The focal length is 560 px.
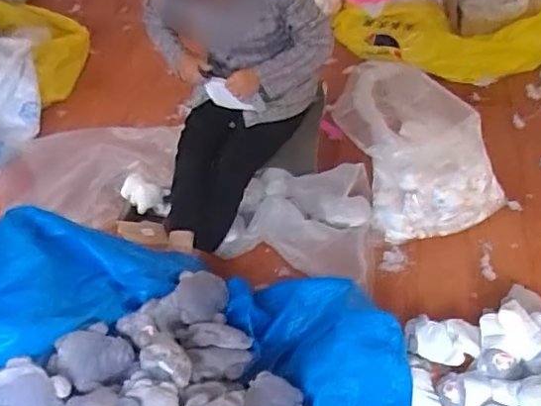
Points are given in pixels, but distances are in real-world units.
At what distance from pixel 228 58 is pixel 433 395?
122.0 cm

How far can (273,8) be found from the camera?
5.812 feet

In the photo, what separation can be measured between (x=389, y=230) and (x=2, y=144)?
169.2 centimetres

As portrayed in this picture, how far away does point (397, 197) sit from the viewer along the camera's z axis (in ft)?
5.82

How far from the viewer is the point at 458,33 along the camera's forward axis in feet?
8.02

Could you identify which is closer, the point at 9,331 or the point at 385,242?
the point at 9,331

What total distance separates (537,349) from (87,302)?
1.12 metres

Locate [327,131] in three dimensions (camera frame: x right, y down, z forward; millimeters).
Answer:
(244, -291, 2340)

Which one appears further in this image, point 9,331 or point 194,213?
point 194,213

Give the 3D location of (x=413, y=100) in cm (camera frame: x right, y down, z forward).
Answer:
(48.2, -34.0, 185.8)

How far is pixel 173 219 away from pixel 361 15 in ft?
4.43

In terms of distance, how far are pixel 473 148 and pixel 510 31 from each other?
3.064 ft

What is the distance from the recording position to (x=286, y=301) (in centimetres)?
165.4

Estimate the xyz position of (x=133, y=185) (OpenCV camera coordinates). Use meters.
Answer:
(-0.463, -0.051, 2.083)

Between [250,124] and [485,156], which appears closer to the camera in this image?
[485,156]

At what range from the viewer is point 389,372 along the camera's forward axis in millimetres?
1314

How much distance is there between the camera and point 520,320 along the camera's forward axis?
1.32m

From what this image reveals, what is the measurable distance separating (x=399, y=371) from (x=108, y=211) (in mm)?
1429

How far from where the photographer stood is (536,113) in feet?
7.03

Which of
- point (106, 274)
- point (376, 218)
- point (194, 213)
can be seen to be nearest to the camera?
point (106, 274)

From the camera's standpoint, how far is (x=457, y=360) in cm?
142.2

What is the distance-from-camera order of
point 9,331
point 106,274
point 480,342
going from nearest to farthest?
point 9,331 → point 480,342 → point 106,274

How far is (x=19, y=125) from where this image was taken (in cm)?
266.1
